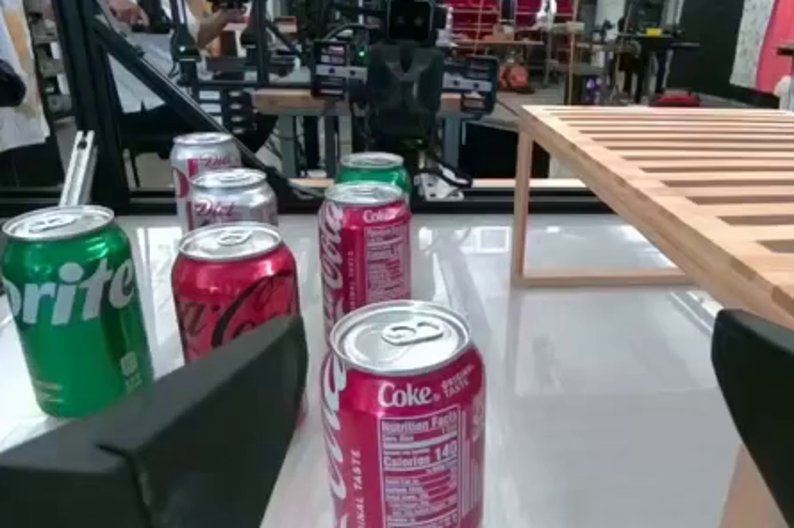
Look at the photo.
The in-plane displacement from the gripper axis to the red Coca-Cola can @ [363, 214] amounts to 7.1 cm to the left and 5.8 cm down.
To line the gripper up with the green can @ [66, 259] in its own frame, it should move 22.5 cm to the left and 6.1 cm down.
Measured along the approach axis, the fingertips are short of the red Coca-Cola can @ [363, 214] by 27.3 cm.
